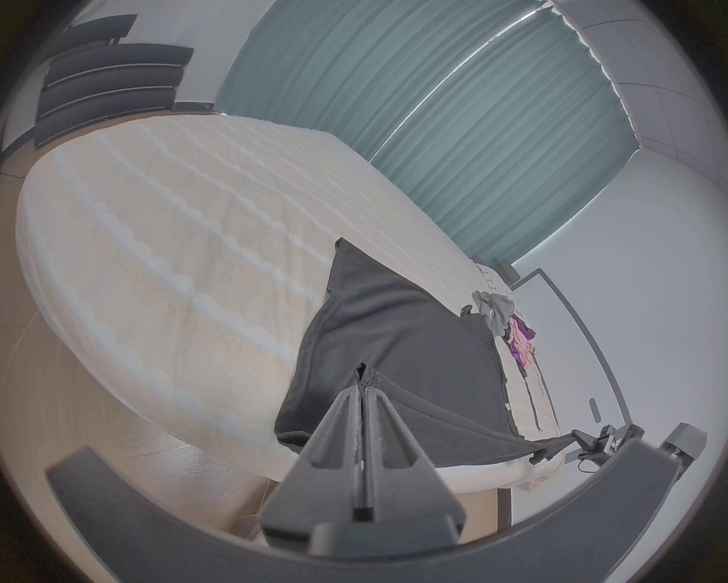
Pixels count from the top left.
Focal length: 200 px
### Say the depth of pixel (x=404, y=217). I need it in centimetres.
78cm.

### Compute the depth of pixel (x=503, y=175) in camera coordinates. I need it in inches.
Maybe 52in.

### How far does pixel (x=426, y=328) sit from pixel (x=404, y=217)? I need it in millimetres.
Approximately 571mm.

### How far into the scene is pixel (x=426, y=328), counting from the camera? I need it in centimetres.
I'd say 35cm.

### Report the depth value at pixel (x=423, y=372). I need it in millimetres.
About 268mm from the camera.

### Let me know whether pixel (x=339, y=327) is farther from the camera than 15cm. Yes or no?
yes

